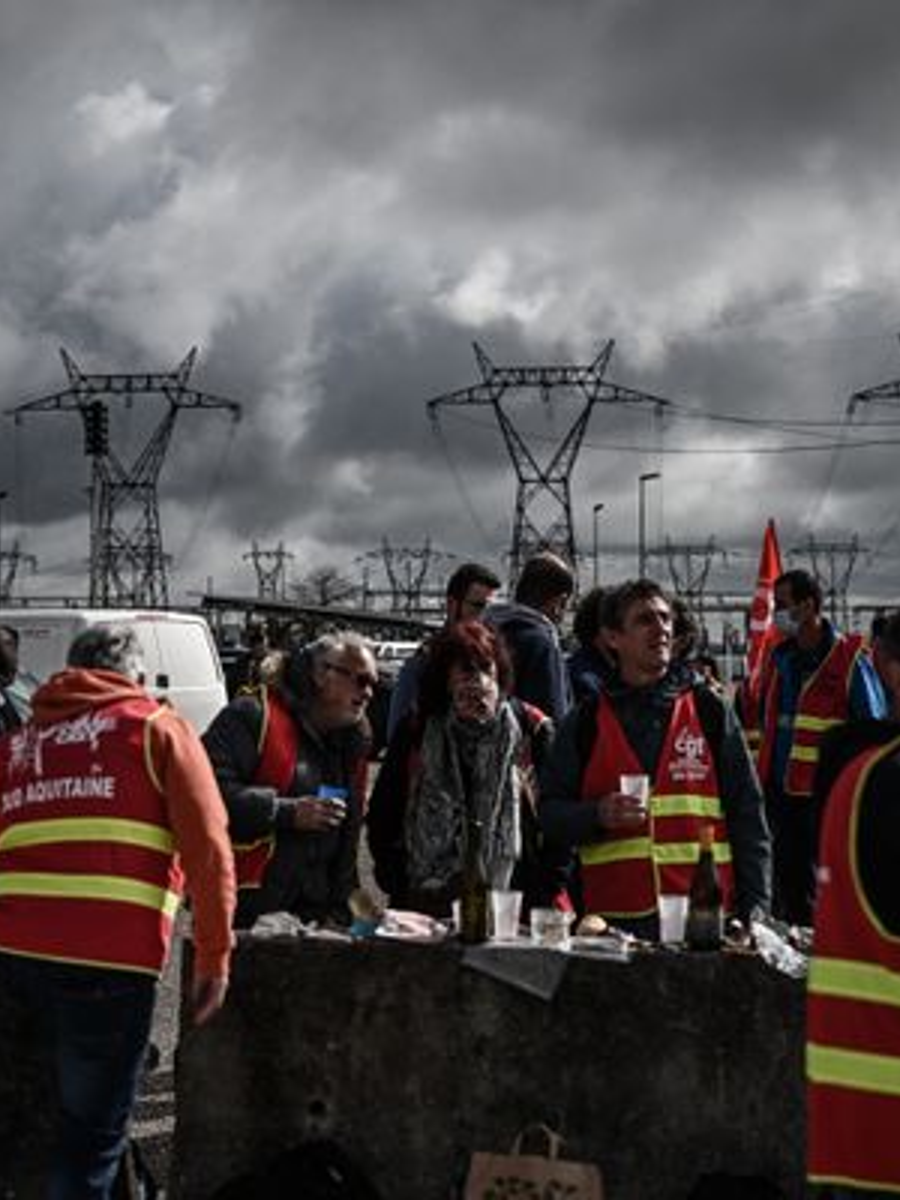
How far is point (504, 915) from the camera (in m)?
5.004
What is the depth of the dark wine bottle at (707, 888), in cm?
495.7
